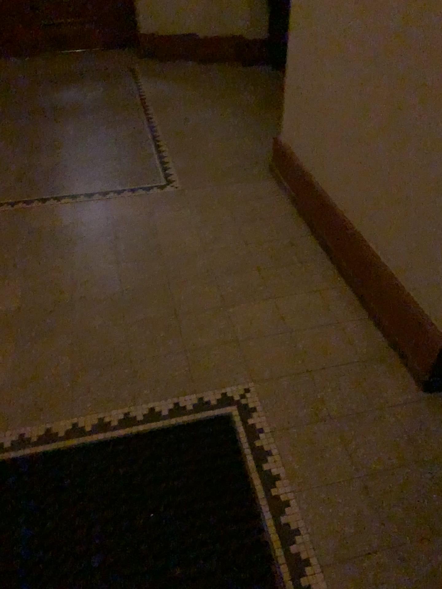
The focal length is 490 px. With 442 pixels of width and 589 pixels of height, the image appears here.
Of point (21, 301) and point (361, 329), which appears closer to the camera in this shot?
point (361, 329)

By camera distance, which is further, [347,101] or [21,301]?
[21,301]

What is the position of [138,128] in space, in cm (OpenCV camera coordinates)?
(-57, -112, 343)

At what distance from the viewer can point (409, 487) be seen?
4.51ft

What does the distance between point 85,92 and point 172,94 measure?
73cm

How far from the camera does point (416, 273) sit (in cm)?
158

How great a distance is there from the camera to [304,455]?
57.4 inches

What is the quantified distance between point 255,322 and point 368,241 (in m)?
0.53

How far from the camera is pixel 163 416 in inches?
62.3

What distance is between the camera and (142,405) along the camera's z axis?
5.31 ft

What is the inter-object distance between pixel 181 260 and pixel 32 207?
0.96m

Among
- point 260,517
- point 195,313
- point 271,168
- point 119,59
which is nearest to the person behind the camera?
point 260,517

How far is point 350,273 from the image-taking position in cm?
202

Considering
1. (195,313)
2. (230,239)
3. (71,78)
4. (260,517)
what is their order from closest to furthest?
1. (260,517)
2. (195,313)
3. (230,239)
4. (71,78)

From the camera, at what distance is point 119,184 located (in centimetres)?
280

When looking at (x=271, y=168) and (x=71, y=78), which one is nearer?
(x=271, y=168)

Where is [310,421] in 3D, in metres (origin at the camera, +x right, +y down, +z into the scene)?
(0.29, 0.42, 1.55)

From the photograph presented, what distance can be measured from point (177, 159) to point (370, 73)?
1577 mm

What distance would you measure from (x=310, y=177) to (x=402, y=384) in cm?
112

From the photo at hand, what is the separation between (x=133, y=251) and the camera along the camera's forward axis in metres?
2.29

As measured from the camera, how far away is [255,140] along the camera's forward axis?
10.7 ft

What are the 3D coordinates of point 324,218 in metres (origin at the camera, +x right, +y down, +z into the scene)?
(0.47, -0.31, 2.20)

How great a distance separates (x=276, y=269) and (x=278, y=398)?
705mm
